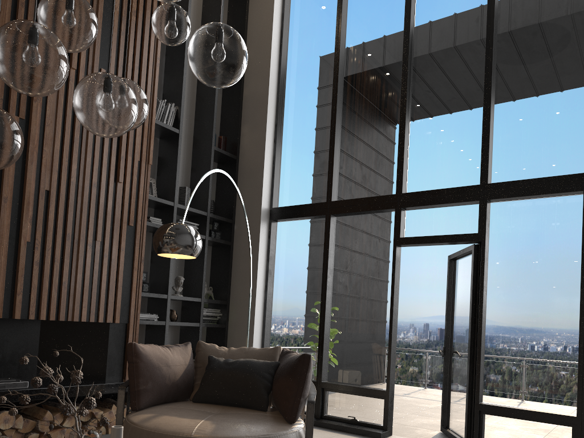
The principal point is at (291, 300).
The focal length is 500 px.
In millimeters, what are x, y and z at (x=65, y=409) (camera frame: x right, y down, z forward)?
(-857, 415, 1891)

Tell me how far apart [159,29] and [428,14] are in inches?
165

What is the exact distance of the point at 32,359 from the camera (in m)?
4.57

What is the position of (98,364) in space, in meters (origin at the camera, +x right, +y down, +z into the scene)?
(-1.82, 0.61, 4.71)

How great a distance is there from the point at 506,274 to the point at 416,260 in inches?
751

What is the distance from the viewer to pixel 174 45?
2190mm

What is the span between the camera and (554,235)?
4.42 metres

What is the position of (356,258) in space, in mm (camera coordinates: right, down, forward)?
(722, -471, 5567)

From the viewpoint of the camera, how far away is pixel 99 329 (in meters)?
4.72

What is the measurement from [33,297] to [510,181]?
4293 mm

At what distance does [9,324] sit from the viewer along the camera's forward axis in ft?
14.5

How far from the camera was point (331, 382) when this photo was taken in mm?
5626

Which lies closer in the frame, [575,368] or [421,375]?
[575,368]

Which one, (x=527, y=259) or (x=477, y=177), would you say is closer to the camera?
(x=527, y=259)

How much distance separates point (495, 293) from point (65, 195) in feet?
13.1

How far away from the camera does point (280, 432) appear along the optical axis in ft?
10.9

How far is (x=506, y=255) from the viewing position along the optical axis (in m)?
4.65

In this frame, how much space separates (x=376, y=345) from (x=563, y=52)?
3.24 meters

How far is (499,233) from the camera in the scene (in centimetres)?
470

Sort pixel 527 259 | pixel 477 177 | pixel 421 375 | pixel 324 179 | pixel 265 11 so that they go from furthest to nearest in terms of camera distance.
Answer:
pixel 421 375
pixel 265 11
pixel 324 179
pixel 477 177
pixel 527 259

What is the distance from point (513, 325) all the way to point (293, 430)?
94.6 inches

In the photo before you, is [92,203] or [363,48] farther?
[363,48]

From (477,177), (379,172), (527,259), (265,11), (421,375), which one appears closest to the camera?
(527,259)
